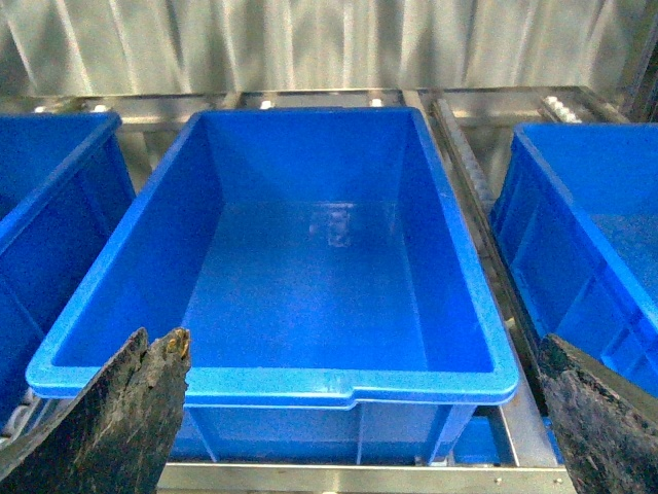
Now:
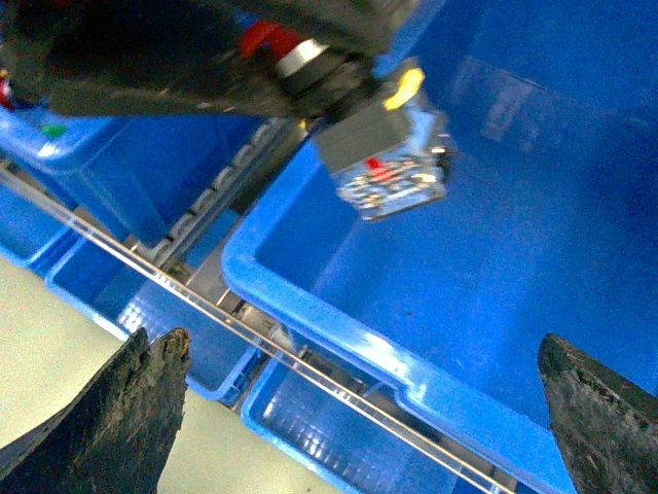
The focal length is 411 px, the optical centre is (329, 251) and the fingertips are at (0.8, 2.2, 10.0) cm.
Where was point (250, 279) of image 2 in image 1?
[50, 377]
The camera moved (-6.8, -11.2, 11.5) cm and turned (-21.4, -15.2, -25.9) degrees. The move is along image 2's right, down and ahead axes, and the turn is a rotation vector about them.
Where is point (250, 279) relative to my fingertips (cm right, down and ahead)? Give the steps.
Same point in image 1: (50, 377)
Lens distortion: small
Corrected for the turn = (50, 377) rotated by (21.4, 15.2, 25.9) degrees = (194, 123)
Shift in y = 123 - 279 = -156 px
Pixels from centre = 123 - 251 = -128 px
Depth = (focal length * move down - pixels from centre * move ahead) / shift = (411 * (-11.2) - (-128) * 11.5) / (-156) = (-4603.2 - (-1472)) / (-156) = -3131.2 / (-156) = 20.1 cm
Right of the camera = (x - centre x) * depth / focal length = (250 - 329) * 20.1 / 411 = -3.9 cm
Down from the camera = (y - centre y) * depth / focal length = (279 - 251) * 20.1 / 411 = 1.4 cm
Offset = (right, down, depth) - fingertips = (-3.9, 1.4, 20.1) - (0.8, 2.2, 10.0) = (-4.7, -0.8, 10.1) cm
Between the fingers? no
